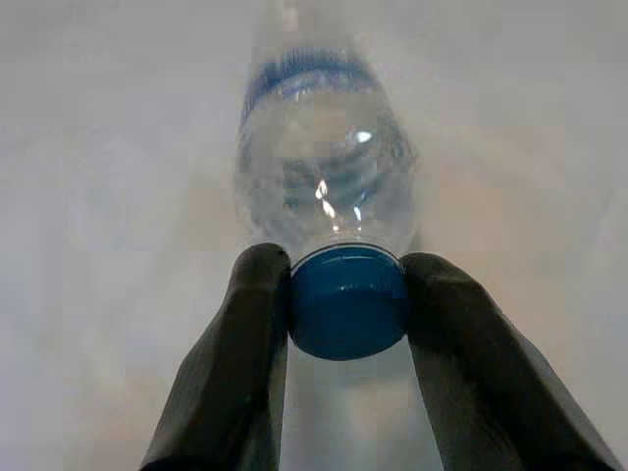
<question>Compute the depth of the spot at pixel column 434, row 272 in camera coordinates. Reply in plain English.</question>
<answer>Seen from the camera, the spot at pixel column 434, row 272 lies at a depth of 86 millimetres.</answer>
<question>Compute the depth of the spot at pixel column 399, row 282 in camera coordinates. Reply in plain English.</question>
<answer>Seen from the camera, the spot at pixel column 399, row 282 lies at a depth of 90 millimetres.</answer>
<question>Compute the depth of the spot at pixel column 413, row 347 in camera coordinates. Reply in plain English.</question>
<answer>Seen from the camera, the spot at pixel column 413, row 347 lies at a depth of 94 millimetres.</answer>
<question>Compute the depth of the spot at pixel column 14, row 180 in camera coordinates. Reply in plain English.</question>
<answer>Seen from the camera, the spot at pixel column 14, row 180 lies at a depth of 221 millimetres.</answer>
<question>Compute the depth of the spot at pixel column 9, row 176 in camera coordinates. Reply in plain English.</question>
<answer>Seen from the camera, the spot at pixel column 9, row 176 lies at a depth of 224 millimetres.</answer>
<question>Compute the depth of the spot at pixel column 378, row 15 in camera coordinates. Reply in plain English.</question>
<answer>Seen from the camera, the spot at pixel column 378, row 15 lies at a depth of 267 millimetres.</answer>
